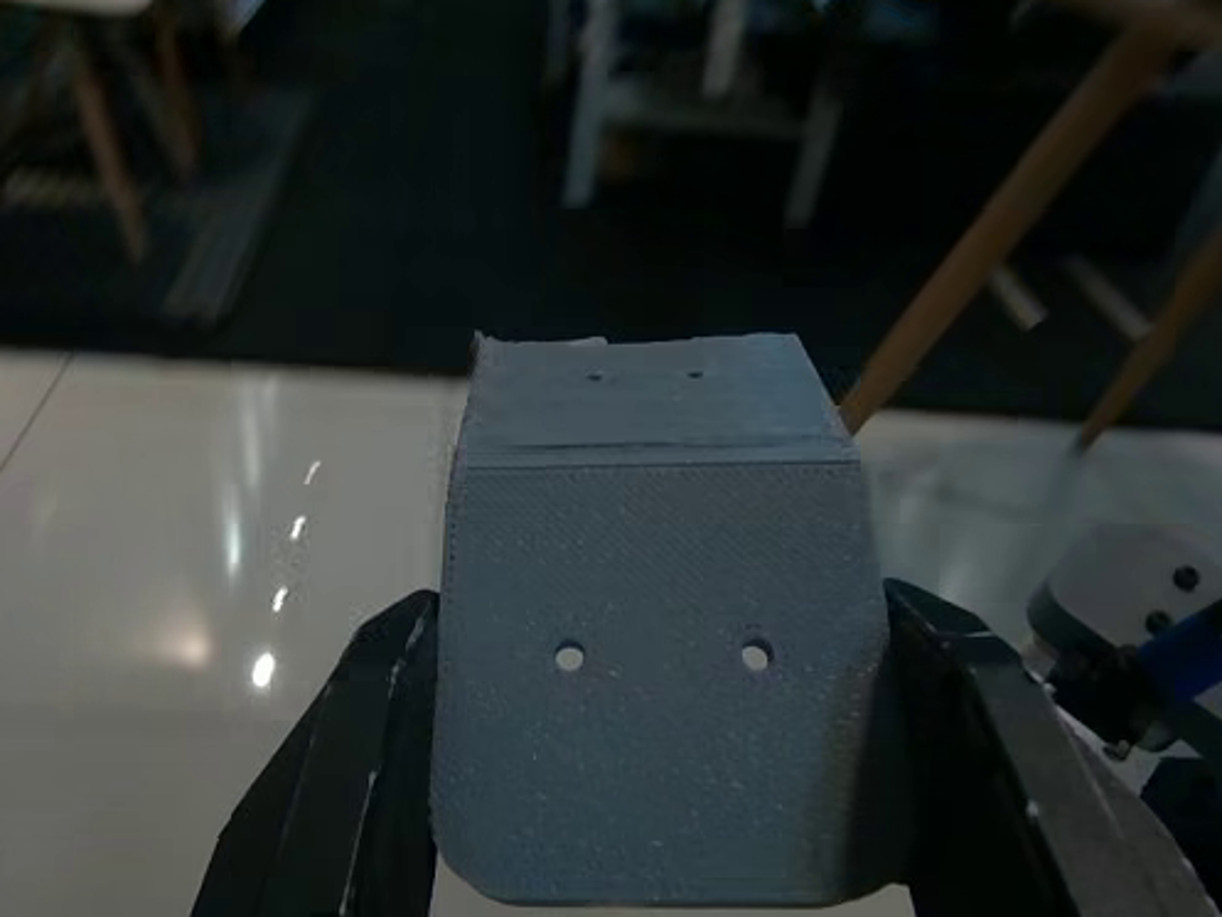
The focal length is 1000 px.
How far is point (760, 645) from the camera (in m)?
0.095
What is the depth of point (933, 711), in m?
0.088
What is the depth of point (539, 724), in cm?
9.5
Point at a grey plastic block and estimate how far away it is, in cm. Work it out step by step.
Position in the image: (670, 719)
Edges: (441, 620), (886, 620)
Size in pixels = 886 - 441 = 445 px
Actual size ≈ 4.3 cm
Distance = focal length · actual size / size in pixels = 1000 · 4.3 / 445 = 9.7 cm
